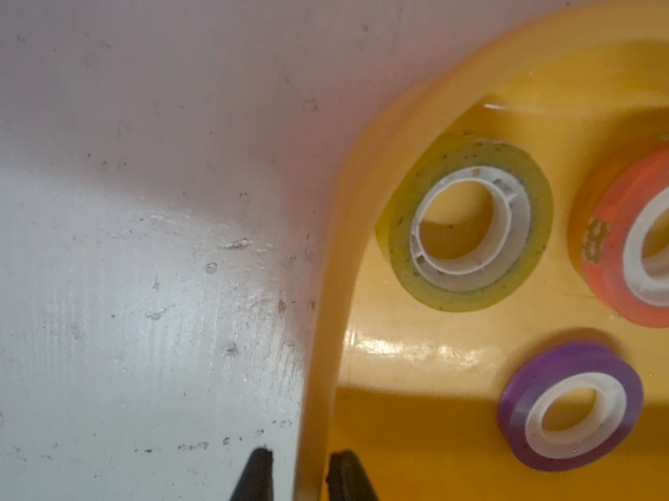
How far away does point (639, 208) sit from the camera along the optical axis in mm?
136

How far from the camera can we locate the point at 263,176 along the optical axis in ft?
0.429

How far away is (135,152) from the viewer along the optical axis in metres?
0.122

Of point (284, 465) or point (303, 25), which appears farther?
point (284, 465)

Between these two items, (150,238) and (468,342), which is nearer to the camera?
(150,238)

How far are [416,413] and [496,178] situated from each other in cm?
9.1

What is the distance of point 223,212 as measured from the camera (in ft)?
0.435

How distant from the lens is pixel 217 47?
0.116m

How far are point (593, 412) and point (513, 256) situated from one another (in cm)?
8.7

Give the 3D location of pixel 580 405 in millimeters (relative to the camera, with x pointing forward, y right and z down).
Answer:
(179, 97, 58)

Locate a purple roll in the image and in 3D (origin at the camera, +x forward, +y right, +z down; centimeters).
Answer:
(517, 407), at (17.0, 6.9, 5.6)

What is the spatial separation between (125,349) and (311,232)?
0.254ft

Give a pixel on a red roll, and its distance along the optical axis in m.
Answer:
(608, 257), 0.140 m

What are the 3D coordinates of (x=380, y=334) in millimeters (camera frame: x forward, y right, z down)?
(155, 16, 28)

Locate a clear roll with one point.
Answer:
(401, 239)

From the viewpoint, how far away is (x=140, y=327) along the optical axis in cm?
14.2

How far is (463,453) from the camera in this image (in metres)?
0.179

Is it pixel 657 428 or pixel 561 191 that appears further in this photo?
pixel 657 428

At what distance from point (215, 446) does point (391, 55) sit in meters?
0.148

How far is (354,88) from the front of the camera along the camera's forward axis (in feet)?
0.414
